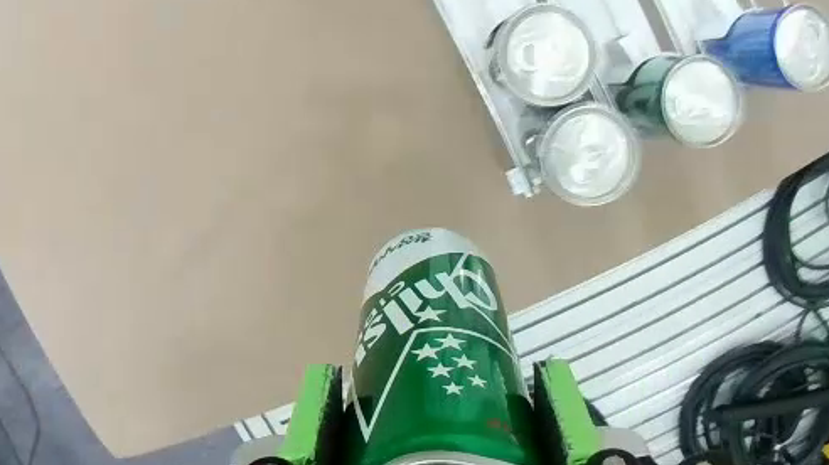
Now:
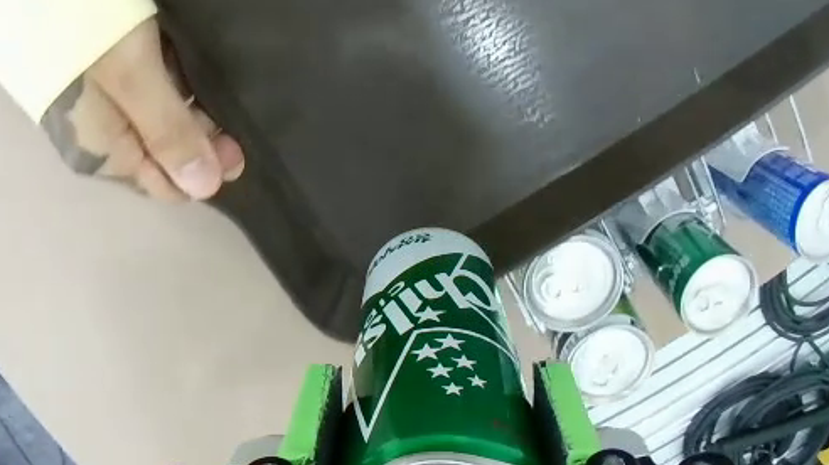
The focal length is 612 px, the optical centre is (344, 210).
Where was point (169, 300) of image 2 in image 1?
[162, 143]
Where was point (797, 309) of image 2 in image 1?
[803, 272]
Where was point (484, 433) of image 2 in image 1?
on the gripper
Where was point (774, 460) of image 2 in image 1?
[776, 446]
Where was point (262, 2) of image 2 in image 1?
out of view
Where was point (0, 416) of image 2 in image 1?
out of view
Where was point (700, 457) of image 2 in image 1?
on the gripper
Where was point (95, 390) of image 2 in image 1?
[71, 244]
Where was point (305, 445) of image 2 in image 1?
on the gripper
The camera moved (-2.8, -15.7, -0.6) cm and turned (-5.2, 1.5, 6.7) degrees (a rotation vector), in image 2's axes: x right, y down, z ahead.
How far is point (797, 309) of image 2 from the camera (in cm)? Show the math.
Same point in image 1: (803, 272)
Lens distortion: too large to triangulate
Depth ≈ 57.4 cm
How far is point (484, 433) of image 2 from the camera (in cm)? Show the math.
Same point in image 1: it moves with the camera, so can't triangulate
Depth ≈ 11.0 cm
